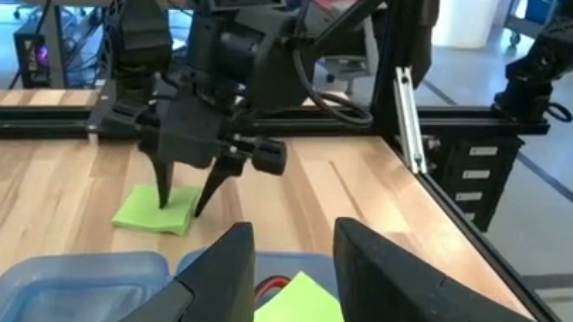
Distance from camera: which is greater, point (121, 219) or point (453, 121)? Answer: point (453, 121)
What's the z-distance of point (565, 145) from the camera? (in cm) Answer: 289
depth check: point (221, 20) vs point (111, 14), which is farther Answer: point (111, 14)
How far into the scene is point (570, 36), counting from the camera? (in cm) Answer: 67
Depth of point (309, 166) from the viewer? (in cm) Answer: 60
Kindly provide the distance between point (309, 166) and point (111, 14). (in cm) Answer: 31
